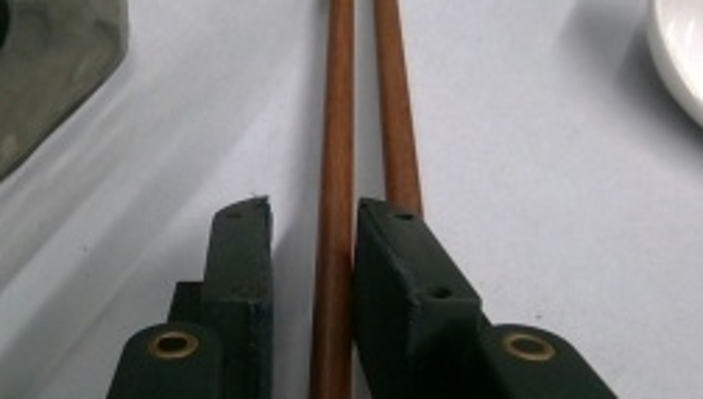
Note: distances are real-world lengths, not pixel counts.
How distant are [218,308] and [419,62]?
4.03 inches

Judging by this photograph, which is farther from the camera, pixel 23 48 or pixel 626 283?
pixel 626 283

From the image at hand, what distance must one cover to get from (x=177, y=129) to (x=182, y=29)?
0.092 feet

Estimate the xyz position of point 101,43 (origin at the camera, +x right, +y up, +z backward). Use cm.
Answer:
(-5.0, 3.2, -11.6)

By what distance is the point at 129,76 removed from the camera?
0.129 meters

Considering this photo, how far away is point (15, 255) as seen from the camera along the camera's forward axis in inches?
4.12

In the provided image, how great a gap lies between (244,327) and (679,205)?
0.125m

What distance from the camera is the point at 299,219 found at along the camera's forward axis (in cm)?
12.1

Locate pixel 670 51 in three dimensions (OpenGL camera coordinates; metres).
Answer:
(0.073, 0.034, -0.154)

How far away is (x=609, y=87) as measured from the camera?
0.168 meters

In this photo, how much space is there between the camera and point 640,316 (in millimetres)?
138

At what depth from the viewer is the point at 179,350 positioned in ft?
0.213

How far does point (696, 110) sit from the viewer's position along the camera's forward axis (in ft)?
0.518

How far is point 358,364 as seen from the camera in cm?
9.8

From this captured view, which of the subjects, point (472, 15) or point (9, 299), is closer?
point (9, 299)

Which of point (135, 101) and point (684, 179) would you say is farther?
point (684, 179)

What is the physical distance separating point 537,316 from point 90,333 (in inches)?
3.49
